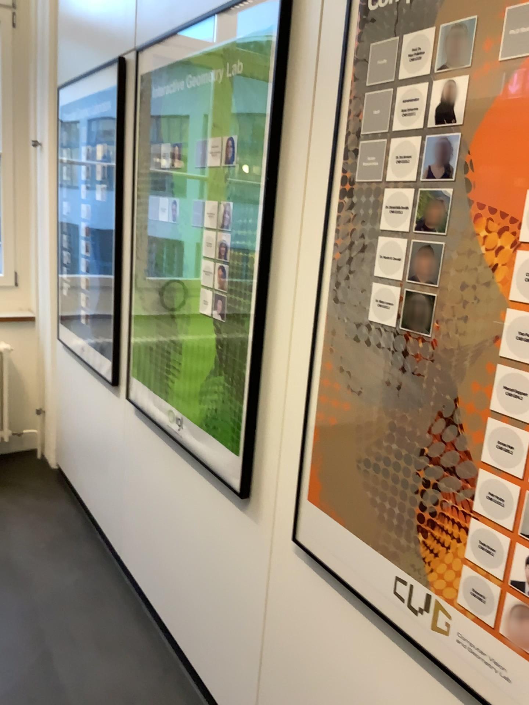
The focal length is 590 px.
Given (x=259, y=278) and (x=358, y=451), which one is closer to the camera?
(x=358, y=451)

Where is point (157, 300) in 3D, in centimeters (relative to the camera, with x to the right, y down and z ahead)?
(-38, -16, 212)

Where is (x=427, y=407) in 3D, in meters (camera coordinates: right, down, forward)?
(0.29, 0.11, 1.05)

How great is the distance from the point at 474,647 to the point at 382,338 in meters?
0.55

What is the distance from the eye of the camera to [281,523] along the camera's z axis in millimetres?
1520

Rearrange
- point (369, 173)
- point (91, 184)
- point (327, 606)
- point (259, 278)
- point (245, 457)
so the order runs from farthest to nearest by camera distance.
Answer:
point (91, 184), point (245, 457), point (259, 278), point (327, 606), point (369, 173)

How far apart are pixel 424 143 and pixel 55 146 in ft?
8.77

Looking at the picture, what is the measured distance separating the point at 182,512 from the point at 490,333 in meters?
1.43

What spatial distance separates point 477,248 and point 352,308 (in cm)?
32

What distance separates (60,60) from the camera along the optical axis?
3.02 meters

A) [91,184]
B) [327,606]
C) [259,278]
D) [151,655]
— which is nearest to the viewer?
[327,606]

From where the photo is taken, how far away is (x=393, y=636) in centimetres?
118

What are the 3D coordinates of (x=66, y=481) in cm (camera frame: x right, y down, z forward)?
(-115, 80, 343)

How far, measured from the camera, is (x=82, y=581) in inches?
100.0

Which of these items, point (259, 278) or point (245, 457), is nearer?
point (259, 278)

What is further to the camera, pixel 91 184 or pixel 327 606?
pixel 91 184

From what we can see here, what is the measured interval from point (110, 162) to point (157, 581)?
1.68 meters

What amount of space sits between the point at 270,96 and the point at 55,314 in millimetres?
2382

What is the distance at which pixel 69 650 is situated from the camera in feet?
7.08

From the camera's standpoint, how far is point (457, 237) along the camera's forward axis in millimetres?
975

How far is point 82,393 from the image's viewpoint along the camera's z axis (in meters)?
3.05

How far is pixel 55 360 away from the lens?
352cm

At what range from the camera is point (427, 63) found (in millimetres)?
1011
